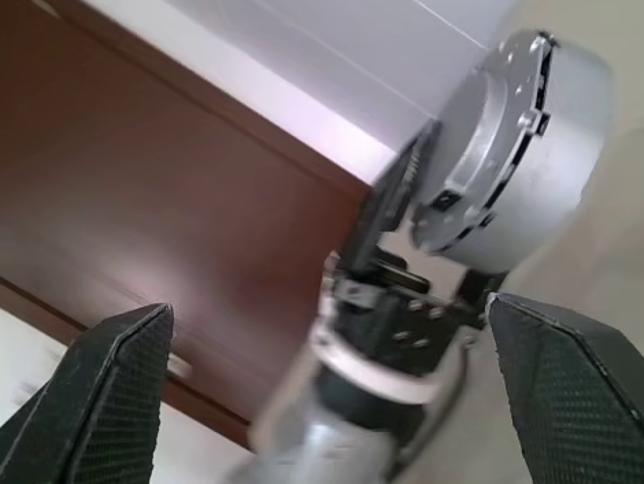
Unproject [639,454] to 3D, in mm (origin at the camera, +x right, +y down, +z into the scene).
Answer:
(36, 24, 63)

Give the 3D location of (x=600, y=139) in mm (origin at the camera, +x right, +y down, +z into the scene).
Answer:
(87, -32, 176)

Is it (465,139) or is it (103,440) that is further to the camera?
(465,139)

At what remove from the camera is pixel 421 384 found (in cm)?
24.2

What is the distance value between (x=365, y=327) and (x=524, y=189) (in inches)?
3.71

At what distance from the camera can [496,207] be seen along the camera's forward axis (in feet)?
0.589

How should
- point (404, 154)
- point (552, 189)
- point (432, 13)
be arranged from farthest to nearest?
point (432, 13)
point (404, 154)
point (552, 189)

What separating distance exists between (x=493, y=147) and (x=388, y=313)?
0.082m

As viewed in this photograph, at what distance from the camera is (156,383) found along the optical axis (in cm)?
9.1

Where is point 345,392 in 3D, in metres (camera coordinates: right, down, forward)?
(0.011, 0.068, 0.243)

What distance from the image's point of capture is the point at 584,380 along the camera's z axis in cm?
7.3

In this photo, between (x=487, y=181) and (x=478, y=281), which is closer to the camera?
(x=487, y=181)

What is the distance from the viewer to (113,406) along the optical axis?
0.068 meters

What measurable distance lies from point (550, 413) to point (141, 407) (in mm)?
62

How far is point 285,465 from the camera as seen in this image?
0.817ft

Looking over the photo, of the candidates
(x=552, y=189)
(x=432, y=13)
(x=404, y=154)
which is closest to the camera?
(x=552, y=189)

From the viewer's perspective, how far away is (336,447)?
24.4 centimetres

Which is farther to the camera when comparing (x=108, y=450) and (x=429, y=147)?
(x=429, y=147)

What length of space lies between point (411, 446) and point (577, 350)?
0.270m

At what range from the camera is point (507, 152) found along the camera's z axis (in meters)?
0.173

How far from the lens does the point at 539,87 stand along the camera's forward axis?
0.574 feet

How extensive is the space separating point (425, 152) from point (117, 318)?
0.529ft
